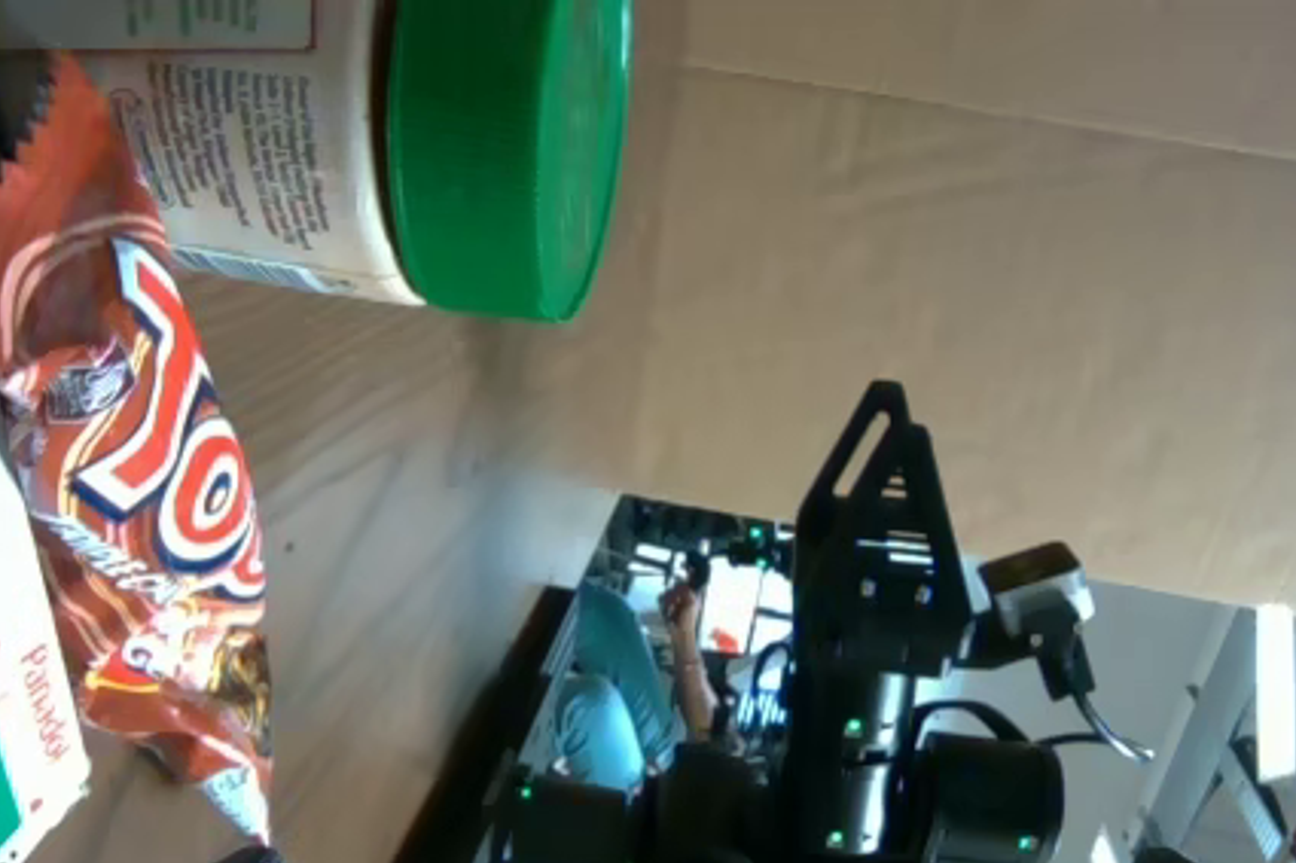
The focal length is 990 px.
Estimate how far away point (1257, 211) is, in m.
0.816
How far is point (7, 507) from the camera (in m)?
0.137
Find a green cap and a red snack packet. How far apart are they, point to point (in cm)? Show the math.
Green cap: pixel (507, 65), depth ≈ 13.3 cm
Red snack packet: pixel (68, 306), depth ≈ 12.6 cm
Gap in the image plane ≈ 6.5 cm
Depth gap = 13.3 − 12.6 = 0.7 cm
Total distance = √(gap in the image plane² + depth gap²) = √(6.5² + 0.7²) = 6.5 cm
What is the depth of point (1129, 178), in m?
0.816
